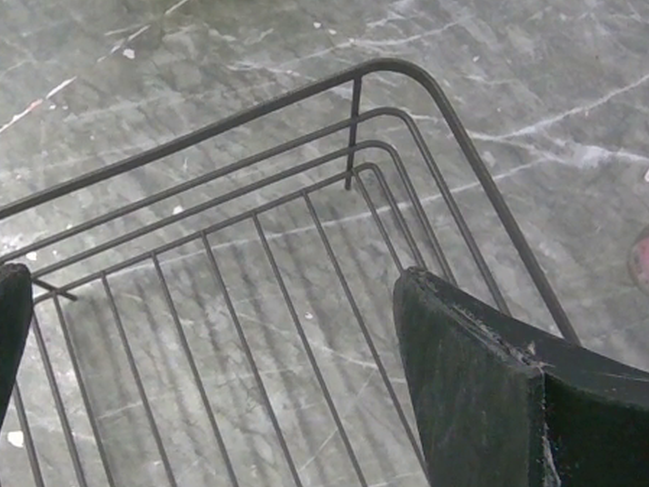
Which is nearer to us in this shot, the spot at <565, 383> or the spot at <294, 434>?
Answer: The spot at <565, 383>
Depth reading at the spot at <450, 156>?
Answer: 0.373 metres
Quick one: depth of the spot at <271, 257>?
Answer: 0.361 metres
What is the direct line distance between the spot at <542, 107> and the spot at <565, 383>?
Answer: 0.326 metres
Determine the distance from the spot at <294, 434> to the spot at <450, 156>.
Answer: 0.179 metres
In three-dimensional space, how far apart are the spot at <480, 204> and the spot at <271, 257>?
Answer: 0.122 metres
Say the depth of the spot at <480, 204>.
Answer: 0.368 metres
